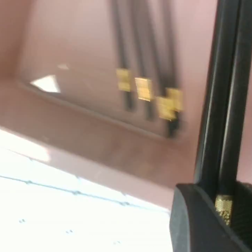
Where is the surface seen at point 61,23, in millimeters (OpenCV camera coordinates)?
(-59, -95, 289)

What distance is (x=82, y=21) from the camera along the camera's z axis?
29.0cm

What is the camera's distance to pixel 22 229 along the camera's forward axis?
30.3 cm

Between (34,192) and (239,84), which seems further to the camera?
(34,192)

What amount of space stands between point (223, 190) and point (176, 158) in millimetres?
160

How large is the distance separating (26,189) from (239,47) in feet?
0.799

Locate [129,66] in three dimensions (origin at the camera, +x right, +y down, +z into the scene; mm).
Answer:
(3, -55, 294)

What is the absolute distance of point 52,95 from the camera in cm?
29.2

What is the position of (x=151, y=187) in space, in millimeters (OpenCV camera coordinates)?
(17, 42, 219)

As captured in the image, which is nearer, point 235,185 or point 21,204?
point 235,185

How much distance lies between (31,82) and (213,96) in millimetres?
208

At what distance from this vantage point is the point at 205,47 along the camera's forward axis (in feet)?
0.977

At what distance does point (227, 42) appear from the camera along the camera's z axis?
122 millimetres

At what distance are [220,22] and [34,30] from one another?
0.679 feet

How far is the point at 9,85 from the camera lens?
0.277 meters

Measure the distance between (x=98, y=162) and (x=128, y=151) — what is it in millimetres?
43

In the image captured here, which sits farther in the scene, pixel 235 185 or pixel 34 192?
pixel 34 192

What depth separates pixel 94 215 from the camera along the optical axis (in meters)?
0.305

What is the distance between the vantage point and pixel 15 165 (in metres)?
0.298

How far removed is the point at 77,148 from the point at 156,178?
6.1cm

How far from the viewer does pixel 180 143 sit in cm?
30.1

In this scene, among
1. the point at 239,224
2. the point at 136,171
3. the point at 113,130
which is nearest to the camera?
the point at 239,224

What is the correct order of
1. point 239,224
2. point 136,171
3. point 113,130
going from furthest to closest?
point 113,130 → point 136,171 → point 239,224
